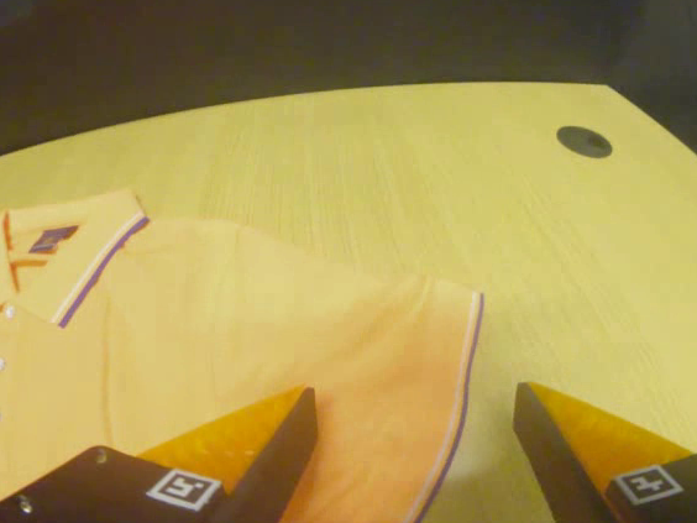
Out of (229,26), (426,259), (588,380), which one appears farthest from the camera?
(229,26)

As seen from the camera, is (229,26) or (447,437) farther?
(229,26)

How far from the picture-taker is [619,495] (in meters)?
0.058

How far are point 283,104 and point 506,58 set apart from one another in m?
0.241

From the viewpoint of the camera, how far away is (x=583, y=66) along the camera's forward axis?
350 mm

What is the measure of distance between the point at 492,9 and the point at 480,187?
0.762 feet

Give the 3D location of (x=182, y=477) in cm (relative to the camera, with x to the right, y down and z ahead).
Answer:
(-4.3, 6.1, 7.7)

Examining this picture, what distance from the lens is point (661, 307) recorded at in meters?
0.163

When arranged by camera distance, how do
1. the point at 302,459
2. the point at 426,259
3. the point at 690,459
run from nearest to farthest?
1. the point at 690,459
2. the point at 302,459
3. the point at 426,259

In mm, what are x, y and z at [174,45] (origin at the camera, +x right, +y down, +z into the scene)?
(-175, -220, 294)

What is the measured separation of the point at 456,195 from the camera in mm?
235

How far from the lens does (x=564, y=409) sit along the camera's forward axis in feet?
0.371

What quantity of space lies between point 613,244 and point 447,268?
0.345 ft

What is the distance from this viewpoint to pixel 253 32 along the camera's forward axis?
0.298 meters

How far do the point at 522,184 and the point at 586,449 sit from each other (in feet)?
0.650

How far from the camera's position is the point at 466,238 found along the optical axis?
0.689 feet

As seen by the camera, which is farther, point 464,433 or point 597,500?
point 464,433

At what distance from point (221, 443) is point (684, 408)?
0.195m

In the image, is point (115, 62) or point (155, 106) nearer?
point (115, 62)

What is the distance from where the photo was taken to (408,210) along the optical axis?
231 millimetres

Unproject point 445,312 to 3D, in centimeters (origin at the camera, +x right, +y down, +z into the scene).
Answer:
(4.5, 2.8, 18.0)

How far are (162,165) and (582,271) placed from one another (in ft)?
1.038

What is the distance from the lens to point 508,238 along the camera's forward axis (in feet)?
0.678
